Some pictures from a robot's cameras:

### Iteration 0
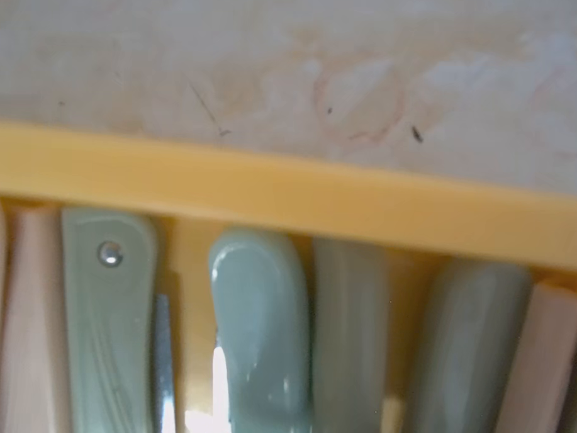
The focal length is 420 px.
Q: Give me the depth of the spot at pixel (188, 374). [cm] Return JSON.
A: {"value_cm": 10.9}
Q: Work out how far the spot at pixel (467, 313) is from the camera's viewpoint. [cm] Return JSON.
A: {"value_cm": 8.8}
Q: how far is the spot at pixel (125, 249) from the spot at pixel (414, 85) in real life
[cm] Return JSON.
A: {"value_cm": 7.2}

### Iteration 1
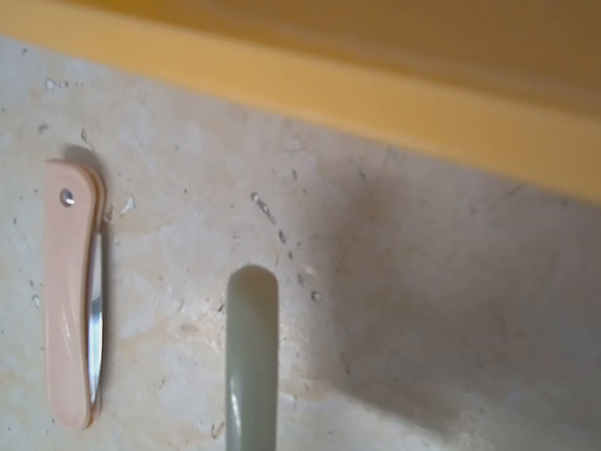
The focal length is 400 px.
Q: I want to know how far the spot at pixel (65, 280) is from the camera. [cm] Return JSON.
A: {"value_cm": 13.4}

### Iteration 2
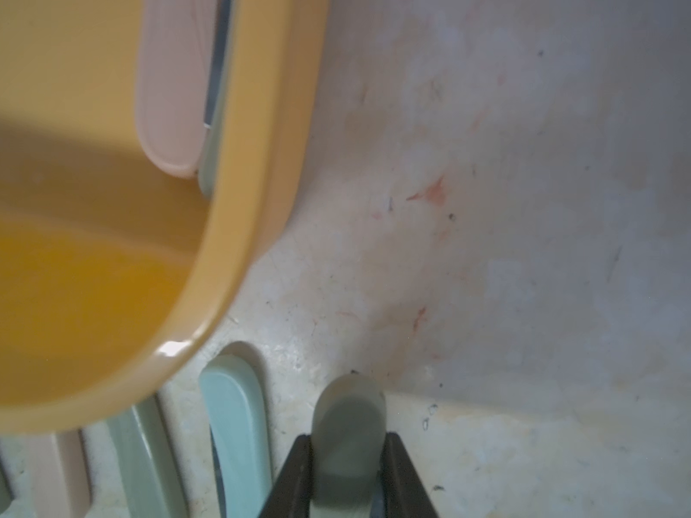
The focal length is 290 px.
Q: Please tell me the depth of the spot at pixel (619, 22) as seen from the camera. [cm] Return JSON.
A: {"value_cm": 8.1}

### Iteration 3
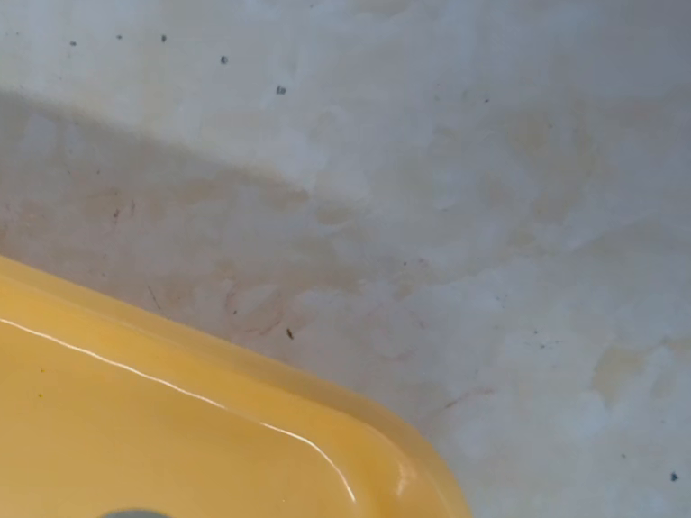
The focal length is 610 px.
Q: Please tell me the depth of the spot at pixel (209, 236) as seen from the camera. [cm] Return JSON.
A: {"value_cm": 22.0}
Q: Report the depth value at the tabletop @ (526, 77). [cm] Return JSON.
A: {"value_cm": 25.0}
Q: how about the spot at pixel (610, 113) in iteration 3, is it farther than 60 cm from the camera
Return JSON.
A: {"value": false}
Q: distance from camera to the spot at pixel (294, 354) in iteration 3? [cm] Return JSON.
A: {"value_cm": 22.1}
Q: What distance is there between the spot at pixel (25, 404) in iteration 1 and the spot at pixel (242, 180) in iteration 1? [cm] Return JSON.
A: {"value_cm": 15.0}
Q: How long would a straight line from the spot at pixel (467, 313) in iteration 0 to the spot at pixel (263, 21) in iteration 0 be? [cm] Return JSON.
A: {"value_cm": 7.4}
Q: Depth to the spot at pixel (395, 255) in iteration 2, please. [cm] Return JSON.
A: {"value_cm": 9.9}
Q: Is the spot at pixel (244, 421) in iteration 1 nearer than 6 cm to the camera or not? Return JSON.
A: {"value": false}
